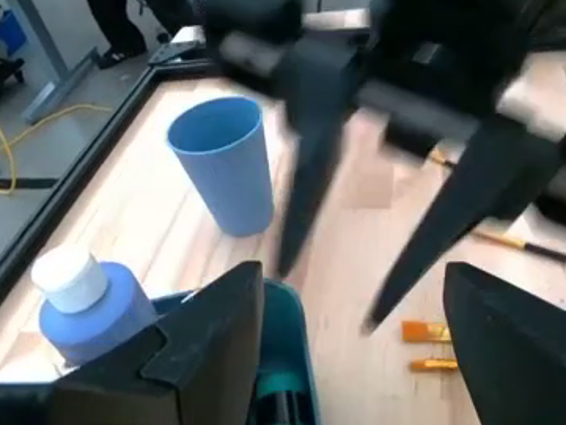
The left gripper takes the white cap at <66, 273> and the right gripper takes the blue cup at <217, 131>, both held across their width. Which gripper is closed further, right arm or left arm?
Left arm.

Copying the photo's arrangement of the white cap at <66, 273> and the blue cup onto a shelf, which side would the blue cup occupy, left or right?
Right.

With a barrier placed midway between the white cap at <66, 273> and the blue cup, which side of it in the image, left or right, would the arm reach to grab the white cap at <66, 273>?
Left.

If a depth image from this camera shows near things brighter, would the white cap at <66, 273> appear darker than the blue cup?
No.

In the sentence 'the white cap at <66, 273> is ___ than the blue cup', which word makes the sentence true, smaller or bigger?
Smaller.

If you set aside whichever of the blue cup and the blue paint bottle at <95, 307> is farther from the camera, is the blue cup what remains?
No.

